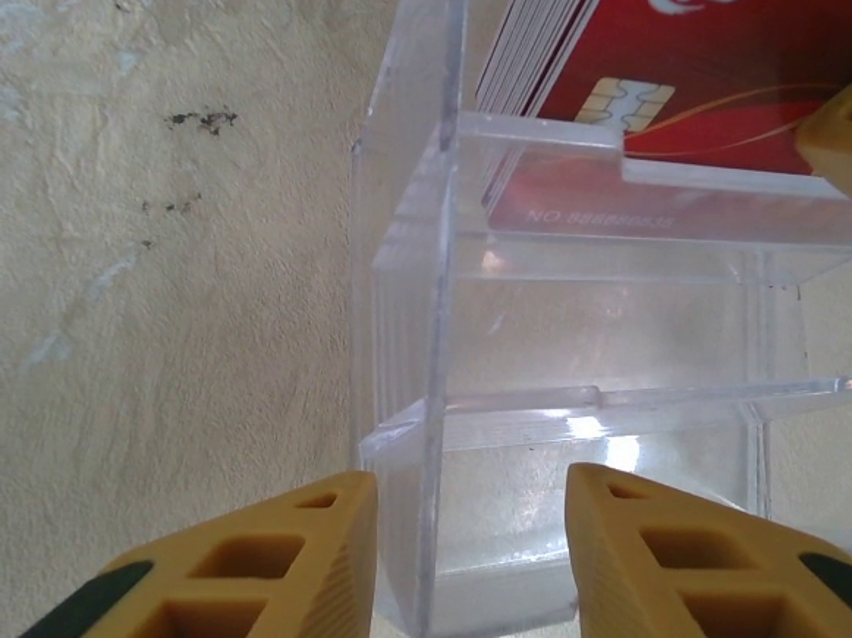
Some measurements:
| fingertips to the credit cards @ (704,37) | right: 1.1 inches, up: 2.7 inches, forward: 0.1 inches |
